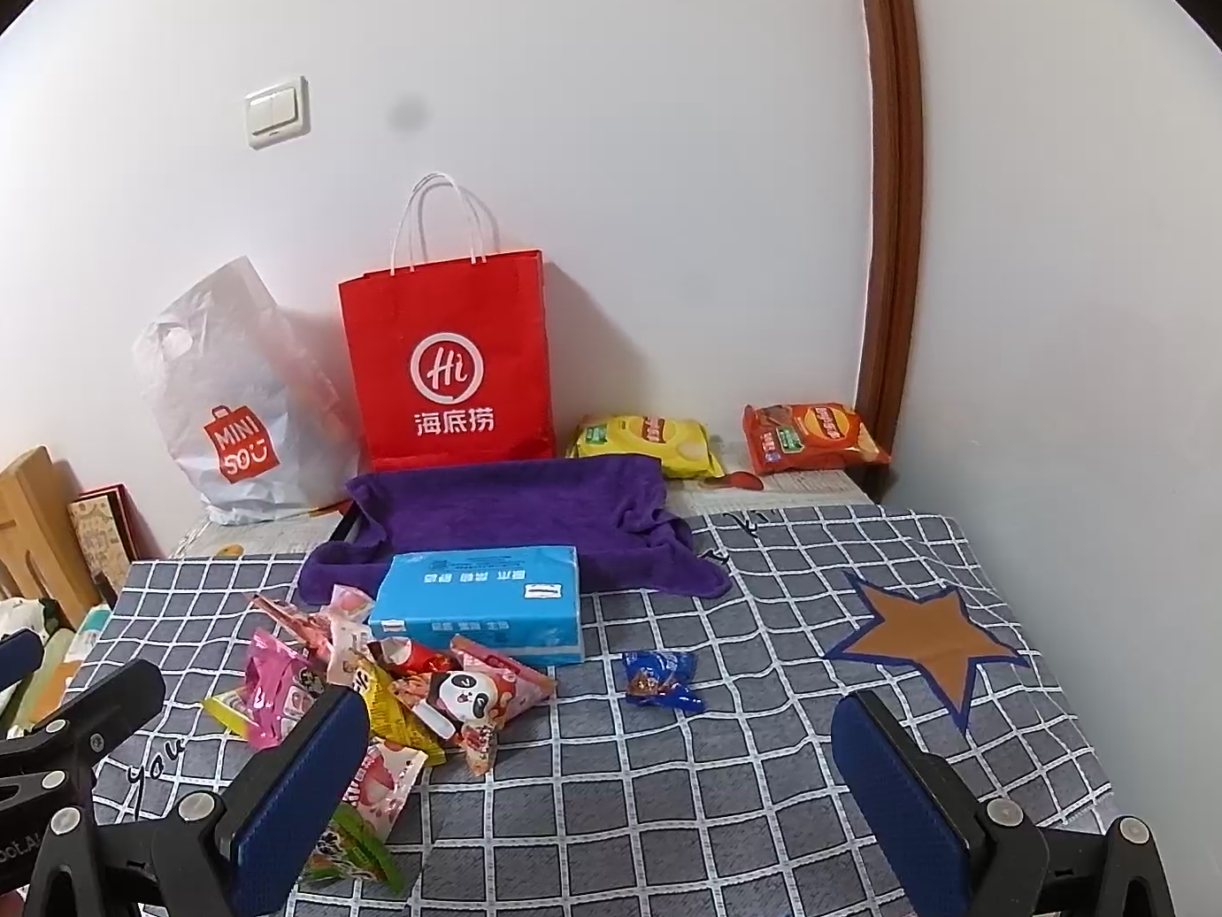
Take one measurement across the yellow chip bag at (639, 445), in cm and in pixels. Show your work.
True size ~ 17.4 cm
Opposite edges: (574, 440), (715, 452)
Size in the image = sqrt((715 - 574)**2 + (452 - 440)**2) = 142 px
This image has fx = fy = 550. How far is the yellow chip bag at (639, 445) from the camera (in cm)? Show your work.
Distance = focal length * true size / size in the image = 550 * 17.4 / 142 = 67.4 cm
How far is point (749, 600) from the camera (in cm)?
45.3
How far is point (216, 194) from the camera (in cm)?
47.9
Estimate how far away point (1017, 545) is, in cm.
48.1
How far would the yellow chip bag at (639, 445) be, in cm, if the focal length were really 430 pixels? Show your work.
Distance = focal length * true size / size in the image = 430 * 17.4 / 142 = 52.7 cm
